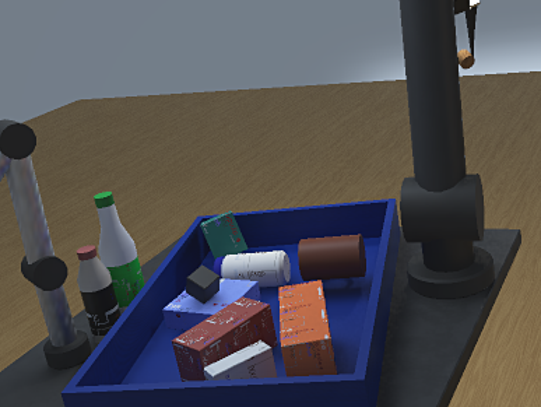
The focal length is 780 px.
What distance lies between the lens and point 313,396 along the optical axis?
964mm

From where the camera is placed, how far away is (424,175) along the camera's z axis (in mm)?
1216

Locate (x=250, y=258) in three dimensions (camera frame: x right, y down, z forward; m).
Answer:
(-0.034, 0.095, 1.375)

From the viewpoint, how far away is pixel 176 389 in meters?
1.004

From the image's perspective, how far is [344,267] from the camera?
1.281 meters

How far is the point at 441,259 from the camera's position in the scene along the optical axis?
124.3cm

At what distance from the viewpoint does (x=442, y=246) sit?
123.3cm

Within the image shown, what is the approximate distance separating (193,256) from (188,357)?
41.4 centimetres

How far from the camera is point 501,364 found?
85.40 inches

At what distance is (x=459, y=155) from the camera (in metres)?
1.204

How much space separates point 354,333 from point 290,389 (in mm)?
244

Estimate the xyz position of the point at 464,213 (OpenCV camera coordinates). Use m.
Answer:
(0.298, 0.015, 1.188)

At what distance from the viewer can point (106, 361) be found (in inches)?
45.01

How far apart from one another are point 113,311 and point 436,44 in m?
0.672

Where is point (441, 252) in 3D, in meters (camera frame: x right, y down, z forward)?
(0.272, 0.078, 1.238)
